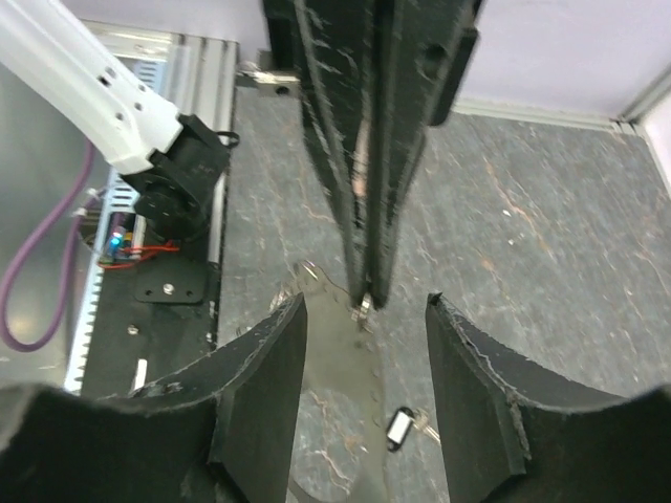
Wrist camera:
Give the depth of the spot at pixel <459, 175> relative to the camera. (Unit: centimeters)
around 64.4 centimeters
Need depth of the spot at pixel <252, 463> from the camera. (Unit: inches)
around 3.2 inches
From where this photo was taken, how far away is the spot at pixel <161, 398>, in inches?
around 2.7 inches
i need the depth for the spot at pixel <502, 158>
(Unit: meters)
around 0.674 meters
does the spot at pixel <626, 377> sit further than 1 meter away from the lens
no
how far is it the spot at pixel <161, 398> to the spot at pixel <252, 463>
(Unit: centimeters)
around 2.3 centimeters
